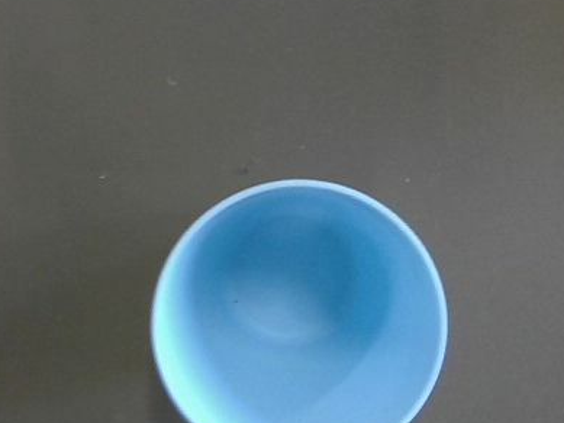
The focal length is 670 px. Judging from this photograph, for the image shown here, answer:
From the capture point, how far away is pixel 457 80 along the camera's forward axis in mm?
257

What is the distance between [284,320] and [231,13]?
12.0 centimetres

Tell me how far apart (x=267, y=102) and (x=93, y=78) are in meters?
0.068

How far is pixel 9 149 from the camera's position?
0.844ft

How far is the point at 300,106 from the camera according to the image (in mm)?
257

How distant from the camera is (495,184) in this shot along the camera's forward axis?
0.854 ft

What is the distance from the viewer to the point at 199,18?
0.834 ft

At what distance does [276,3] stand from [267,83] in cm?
3.1

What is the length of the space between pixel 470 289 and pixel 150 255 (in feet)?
0.408

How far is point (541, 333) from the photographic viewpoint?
0.869ft

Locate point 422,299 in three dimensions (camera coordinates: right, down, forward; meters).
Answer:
(0.043, 0.027, 0.209)

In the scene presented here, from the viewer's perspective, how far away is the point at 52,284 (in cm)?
26.1

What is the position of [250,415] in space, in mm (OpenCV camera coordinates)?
(-10, 62, 207)

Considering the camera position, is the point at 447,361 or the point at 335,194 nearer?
the point at 335,194

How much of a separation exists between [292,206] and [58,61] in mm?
107

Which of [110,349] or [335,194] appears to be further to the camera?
[110,349]

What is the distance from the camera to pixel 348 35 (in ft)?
0.838

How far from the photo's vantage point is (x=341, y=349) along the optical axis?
0.804 ft

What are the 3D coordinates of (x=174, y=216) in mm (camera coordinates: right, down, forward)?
(-42, 2, 260)

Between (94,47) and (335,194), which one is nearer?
(335,194)

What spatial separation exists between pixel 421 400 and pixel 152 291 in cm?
11.7
